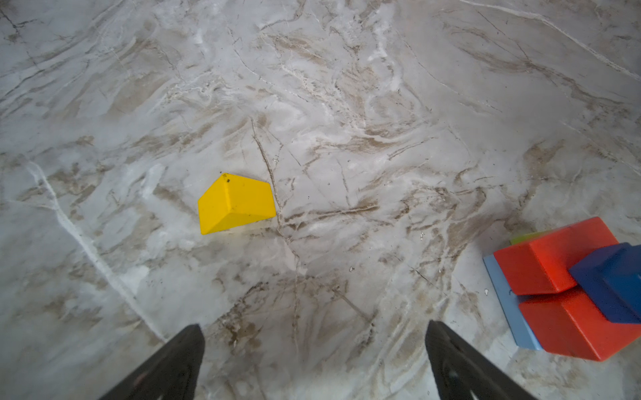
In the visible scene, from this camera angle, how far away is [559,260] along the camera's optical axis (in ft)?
0.446

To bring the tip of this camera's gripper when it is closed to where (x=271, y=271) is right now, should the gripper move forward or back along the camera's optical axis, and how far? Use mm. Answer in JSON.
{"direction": "forward", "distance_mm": 72}

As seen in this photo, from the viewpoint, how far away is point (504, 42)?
10.97 inches

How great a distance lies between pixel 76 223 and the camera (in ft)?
0.556

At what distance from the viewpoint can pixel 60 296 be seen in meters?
0.152

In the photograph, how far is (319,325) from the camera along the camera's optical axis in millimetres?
156

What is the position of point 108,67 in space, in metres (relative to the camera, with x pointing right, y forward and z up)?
(-0.207, 0.223, 0.133)

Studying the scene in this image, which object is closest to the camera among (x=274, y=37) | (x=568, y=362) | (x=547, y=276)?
(x=547, y=276)

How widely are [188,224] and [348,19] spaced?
285 mm

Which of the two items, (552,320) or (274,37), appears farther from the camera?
(274,37)

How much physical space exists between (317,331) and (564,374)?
0.173 meters

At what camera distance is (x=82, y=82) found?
0.706ft

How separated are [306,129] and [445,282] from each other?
0.552 feet

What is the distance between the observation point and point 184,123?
20.7 cm

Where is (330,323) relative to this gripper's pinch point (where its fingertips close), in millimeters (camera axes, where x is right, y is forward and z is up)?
(10, 63, -23)

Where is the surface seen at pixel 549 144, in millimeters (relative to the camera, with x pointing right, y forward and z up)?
(234, 227, 63)

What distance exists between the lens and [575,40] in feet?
0.948

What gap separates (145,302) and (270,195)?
0.110m

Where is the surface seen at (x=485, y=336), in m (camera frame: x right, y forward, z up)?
(0.120, 0.160, -0.084)

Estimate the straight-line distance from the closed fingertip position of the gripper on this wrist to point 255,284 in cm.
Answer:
8.1

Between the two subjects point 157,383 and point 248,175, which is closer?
point 157,383

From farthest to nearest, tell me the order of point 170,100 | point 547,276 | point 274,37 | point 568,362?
point 274,37, point 170,100, point 568,362, point 547,276

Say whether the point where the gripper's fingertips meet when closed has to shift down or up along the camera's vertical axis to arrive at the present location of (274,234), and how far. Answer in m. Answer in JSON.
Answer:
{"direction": "up", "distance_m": 0.033}

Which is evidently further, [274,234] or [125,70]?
[125,70]

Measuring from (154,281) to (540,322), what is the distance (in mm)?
257

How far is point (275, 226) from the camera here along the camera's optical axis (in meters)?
0.179

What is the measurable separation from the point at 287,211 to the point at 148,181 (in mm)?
117
